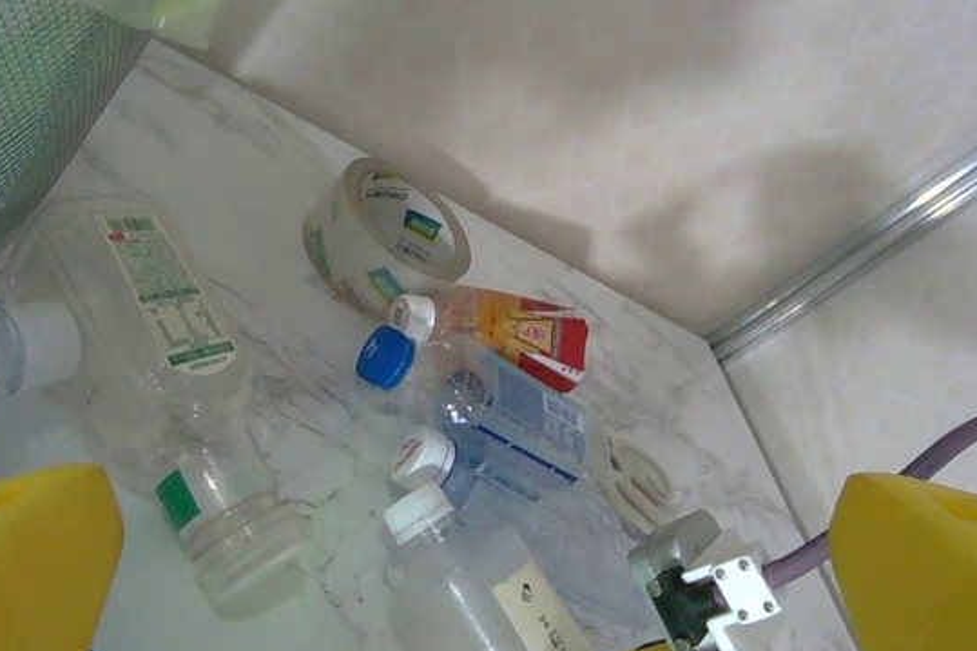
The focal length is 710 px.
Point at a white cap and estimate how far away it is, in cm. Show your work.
Pixel: (423, 506)
Edges: (388, 531), (443, 495)
Size in pixels = sqrt((443 - 388)**2 + (531 - 495)**2) = 66 px
True size ~ 2.9 cm
Depth = focal length * true size / size in pixels = 710 * 2.9 / 66 = 31.2 cm
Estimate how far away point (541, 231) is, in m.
0.69
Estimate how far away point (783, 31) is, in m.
0.56
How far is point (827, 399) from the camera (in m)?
0.77
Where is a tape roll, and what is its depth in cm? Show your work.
Pixel: (383, 238)
Edges: (327, 193), (440, 290)
Size in pixels = sqrt((440 - 327)**2 + (290 - 193)**2) = 149 px
True size ~ 9.2 cm
Depth = focal length * true size / size in pixels = 710 * 9.2 / 149 = 43.8 cm
